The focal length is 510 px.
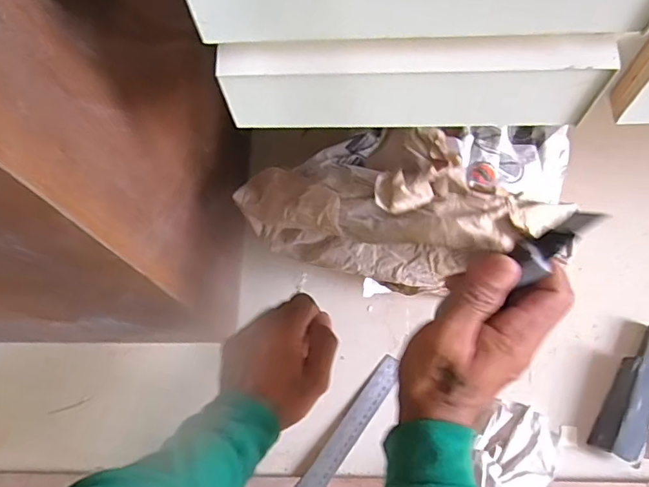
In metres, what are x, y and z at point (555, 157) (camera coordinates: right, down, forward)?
(0.221, -0.082, 0.488)

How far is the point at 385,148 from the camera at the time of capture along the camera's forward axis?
41.7 centimetres

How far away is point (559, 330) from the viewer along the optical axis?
25.19 inches

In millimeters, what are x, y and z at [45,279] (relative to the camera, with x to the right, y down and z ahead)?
(-214, 28, 392)

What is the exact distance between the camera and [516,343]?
319 mm

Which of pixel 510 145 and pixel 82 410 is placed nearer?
pixel 510 145

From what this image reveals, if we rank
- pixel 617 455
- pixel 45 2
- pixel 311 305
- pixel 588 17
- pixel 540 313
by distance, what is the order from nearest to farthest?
1. pixel 588 17
2. pixel 45 2
3. pixel 540 313
4. pixel 311 305
5. pixel 617 455

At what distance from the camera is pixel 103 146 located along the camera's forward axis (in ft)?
1.05

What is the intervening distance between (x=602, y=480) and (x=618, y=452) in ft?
0.12

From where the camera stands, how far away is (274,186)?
0.45m

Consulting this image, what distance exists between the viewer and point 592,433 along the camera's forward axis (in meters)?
0.59

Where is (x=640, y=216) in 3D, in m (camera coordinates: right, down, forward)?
(0.427, -0.037, 0.686)

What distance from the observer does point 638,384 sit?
582 mm

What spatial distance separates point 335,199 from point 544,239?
16.0cm

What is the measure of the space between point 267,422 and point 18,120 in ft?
0.92

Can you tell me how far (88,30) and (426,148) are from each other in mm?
238

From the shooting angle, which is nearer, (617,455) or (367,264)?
(367,264)

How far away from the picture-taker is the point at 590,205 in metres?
0.70

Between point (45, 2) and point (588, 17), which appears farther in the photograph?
point (45, 2)

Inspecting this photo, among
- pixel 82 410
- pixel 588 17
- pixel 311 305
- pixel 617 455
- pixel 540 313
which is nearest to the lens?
pixel 588 17

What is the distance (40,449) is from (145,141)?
448 millimetres

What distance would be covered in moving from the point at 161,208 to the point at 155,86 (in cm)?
9.4

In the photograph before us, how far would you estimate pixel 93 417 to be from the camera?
0.63m
